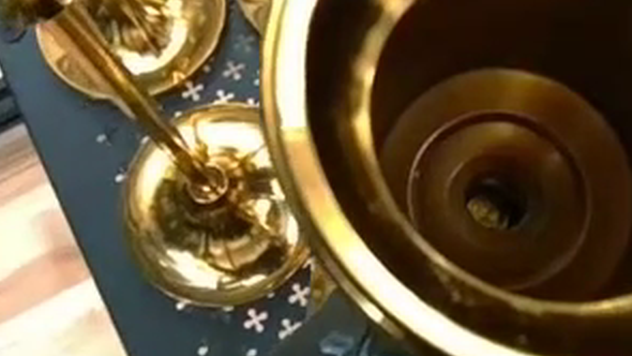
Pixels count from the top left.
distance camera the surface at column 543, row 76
3.9 in.
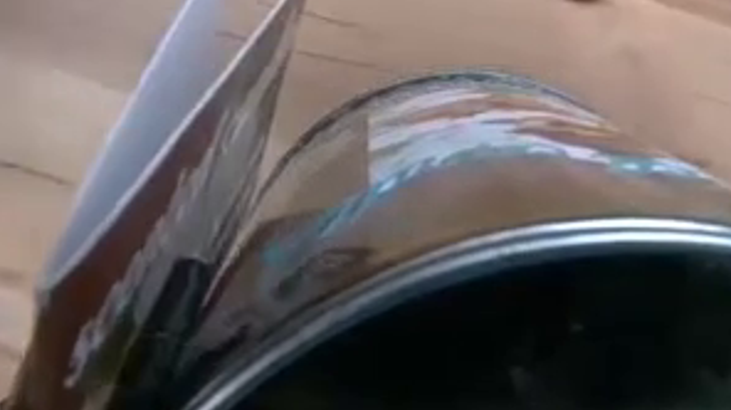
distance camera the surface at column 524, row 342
3.2 in.
